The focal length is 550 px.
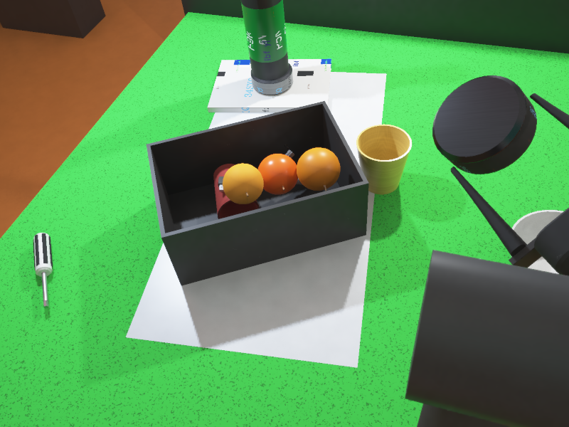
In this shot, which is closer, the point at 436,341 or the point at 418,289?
the point at 436,341

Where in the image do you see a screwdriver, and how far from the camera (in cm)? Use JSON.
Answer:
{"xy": [43, 261], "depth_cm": 85.8}

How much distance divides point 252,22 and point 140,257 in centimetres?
46.5

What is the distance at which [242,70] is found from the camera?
1.17 m

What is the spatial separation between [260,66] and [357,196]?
0.40 meters

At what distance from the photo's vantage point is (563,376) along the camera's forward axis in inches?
7.23

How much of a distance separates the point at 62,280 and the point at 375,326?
0.49 m

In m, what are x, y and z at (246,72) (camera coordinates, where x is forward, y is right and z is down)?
(1.162, -0.081, -0.299)

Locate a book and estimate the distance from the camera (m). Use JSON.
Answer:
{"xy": [247, 99], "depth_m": 1.103}

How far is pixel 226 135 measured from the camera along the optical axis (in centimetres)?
89.7

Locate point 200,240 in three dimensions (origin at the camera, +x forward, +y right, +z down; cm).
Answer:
(77.1, -11.9, 3.9)

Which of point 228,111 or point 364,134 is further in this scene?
point 228,111

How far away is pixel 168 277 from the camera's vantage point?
33.39 inches

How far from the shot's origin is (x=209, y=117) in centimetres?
109.3

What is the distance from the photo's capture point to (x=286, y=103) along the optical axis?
1083 millimetres

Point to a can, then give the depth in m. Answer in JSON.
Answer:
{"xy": [484, 124], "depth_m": 0.472}

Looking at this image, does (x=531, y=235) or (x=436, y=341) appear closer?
(x=436, y=341)

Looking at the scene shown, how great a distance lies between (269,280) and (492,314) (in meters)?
0.65

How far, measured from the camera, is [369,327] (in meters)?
0.77

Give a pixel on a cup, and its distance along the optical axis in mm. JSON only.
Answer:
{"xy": [383, 149], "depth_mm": 930}

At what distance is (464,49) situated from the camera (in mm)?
1171
